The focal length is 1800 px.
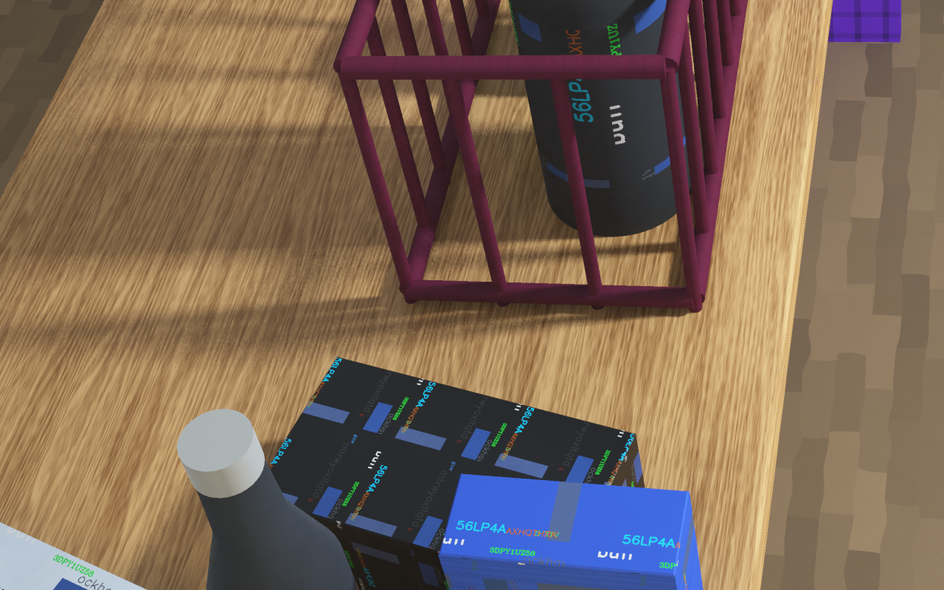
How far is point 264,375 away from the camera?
40.13 inches

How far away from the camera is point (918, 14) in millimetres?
2062

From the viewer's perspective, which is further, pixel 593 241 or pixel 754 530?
pixel 593 241

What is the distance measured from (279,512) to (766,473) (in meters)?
0.30

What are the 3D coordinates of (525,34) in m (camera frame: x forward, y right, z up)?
(0.959, 0.028, 0.139)

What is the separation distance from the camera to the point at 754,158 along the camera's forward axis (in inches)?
42.08

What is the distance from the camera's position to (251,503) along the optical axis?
0.70 metres

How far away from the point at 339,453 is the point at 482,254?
8.04 inches

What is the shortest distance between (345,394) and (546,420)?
107 millimetres

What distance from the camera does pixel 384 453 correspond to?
0.89m

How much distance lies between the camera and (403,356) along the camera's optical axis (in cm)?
101.1

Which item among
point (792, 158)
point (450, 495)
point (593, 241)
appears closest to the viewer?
point (450, 495)

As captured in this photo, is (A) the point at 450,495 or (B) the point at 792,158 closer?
(A) the point at 450,495

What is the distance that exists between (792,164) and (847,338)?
73.3 centimetres

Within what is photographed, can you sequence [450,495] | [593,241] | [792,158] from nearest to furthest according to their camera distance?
[450,495] → [593,241] → [792,158]

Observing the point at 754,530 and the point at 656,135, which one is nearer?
the point at 754,530

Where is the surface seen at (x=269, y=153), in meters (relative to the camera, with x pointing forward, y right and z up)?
(1.147, -0.129, 0.090)

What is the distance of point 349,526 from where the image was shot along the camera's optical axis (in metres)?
0.86

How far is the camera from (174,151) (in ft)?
3.82

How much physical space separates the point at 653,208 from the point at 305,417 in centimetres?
25.0

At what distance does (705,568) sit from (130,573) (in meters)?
0.30

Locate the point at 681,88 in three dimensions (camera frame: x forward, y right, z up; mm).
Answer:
(939, 109, 108)

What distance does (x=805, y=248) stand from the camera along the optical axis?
6.069ft
